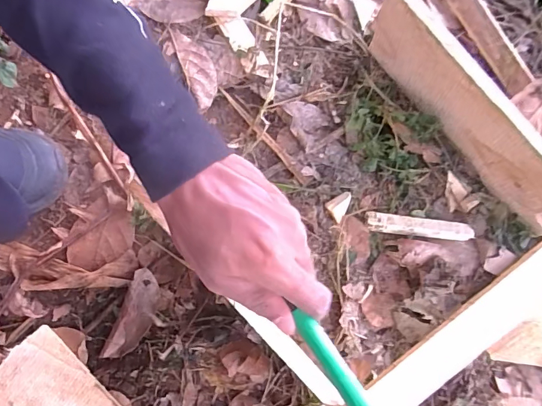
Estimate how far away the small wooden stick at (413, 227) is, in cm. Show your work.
Endpoints: (366, 221), (475, 234)
Actual span ~ 13.1 cm
Apparent span = sqrt((475 - 366)**2 + (234 - 221)**2) = 110 px
Focal length ~ 420 px
Distance = focal length * actual span / apparent span = 420 * 13.1 / 110 = 50.0 cm
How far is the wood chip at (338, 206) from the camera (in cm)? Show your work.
Endpoints: (326, 210), (351, 193)
Actual span ~ 3.5 cm
Apparent span = sqrt((351 - 326)**2 + (210 - 193)**2) = 30 px
Distance = focal length * actual span / apparent span = 420 * 3.5 / 30 = 49.0 cm
